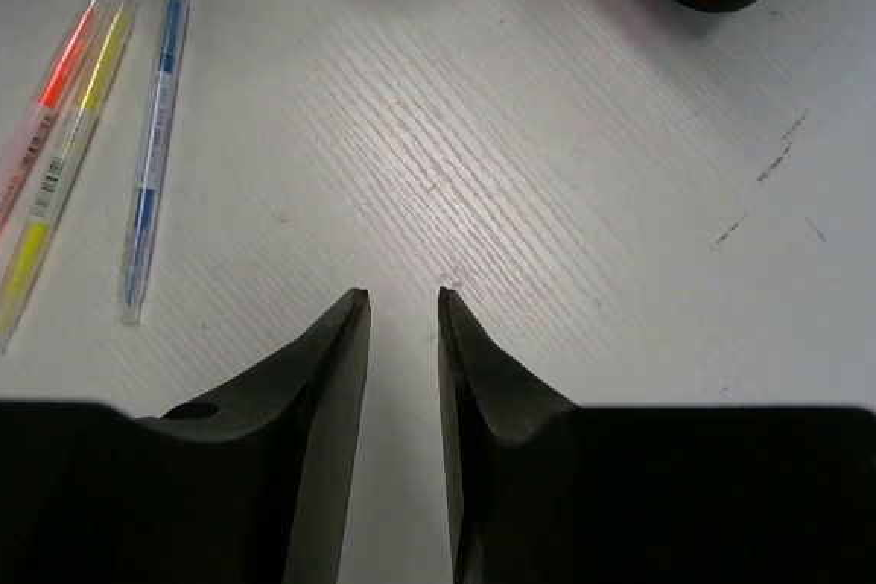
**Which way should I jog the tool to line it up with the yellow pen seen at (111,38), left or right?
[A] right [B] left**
B

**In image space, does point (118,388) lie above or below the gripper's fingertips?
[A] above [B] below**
B

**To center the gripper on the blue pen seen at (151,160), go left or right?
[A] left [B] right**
A

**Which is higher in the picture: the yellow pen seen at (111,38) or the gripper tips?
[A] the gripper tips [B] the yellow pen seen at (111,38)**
B

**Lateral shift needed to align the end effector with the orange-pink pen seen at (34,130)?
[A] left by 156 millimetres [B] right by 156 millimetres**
A

